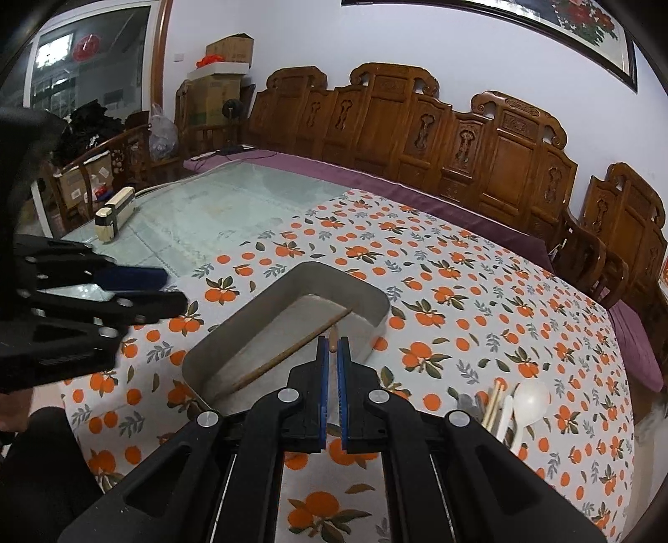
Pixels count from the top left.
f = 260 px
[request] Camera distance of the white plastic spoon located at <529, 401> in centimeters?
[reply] 21.4 centimetres
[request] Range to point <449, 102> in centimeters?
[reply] 97.9 centimetres
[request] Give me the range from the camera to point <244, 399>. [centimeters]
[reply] 22.1 centimetres
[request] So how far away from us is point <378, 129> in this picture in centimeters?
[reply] 120.1 centimetres
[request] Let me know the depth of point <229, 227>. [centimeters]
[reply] 48.7 centimetres
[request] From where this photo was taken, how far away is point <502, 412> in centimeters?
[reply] 20.4 centimetres
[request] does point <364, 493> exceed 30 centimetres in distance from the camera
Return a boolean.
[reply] false
